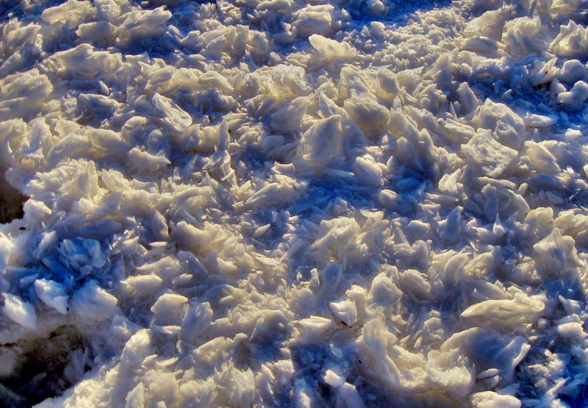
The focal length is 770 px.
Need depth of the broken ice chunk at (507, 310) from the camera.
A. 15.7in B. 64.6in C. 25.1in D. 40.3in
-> D
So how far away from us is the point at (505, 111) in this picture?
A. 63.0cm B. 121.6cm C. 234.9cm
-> B
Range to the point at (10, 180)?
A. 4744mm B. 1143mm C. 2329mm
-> B
